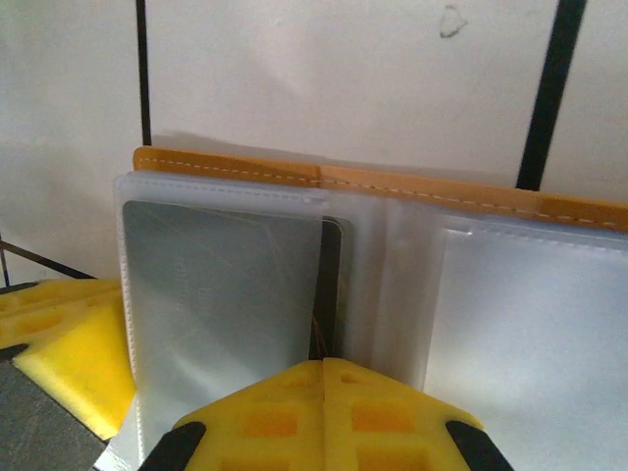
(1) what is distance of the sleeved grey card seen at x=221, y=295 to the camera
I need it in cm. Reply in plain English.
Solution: Somewhere near 9.3cm.
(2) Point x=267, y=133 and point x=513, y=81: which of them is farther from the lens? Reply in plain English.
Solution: Point x=267, y=133, I'd say.
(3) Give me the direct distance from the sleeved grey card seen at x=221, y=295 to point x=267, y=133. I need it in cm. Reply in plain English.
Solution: 4.0cm or so.
